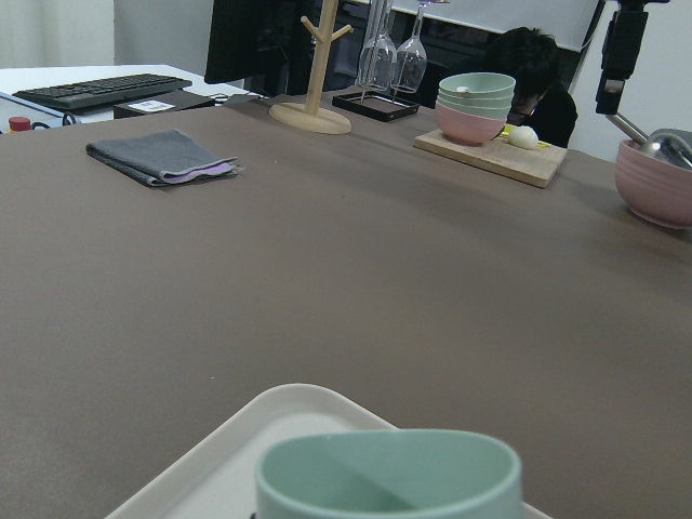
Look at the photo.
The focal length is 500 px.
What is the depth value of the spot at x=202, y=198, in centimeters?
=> 51.3
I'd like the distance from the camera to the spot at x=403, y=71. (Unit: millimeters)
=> 1138
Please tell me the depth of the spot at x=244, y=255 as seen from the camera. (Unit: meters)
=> 0.427
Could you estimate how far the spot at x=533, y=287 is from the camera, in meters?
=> 0.487
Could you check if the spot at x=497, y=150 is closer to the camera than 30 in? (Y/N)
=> N
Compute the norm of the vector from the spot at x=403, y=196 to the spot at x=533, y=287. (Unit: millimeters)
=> 218
